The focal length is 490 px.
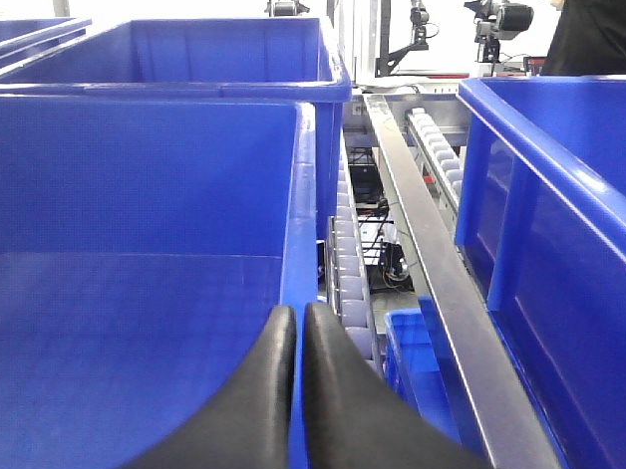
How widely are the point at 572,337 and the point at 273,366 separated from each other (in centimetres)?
27.9

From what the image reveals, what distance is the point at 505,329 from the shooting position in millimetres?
400

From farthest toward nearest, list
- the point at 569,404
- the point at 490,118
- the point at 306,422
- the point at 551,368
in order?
the point at 490,118
the point at 551,368
the point at 569,404
the point at 306,422

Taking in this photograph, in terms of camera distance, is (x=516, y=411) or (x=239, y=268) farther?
(x=239, y=268)

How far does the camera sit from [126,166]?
17.47 inches

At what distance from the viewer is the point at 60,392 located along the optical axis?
35.1 centimetres

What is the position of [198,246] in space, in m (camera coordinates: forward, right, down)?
(0.489, -0.114, 0.012)

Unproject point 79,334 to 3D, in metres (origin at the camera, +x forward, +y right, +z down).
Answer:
(0.403, -0.191, 0.081)

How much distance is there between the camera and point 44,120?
42.2cm

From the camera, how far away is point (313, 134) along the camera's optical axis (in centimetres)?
35.5

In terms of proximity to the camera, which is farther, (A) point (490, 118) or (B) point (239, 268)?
(B) point (239, 268)

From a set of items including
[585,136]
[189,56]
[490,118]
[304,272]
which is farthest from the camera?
[189,56]

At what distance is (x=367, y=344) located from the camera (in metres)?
0.402

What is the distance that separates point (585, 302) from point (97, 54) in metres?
0.705

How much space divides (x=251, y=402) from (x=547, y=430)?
0.315 m

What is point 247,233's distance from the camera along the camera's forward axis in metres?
0.480

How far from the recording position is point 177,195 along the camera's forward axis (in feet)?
1.505

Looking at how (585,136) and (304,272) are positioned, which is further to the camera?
(585,136)

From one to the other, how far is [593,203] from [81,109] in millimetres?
389

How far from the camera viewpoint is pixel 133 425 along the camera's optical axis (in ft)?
1.075

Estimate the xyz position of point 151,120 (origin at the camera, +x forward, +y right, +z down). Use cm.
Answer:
(42.2, -14.1, -9.9)

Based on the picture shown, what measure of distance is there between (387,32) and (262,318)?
2017 millimetres

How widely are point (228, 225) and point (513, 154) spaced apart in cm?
26.0
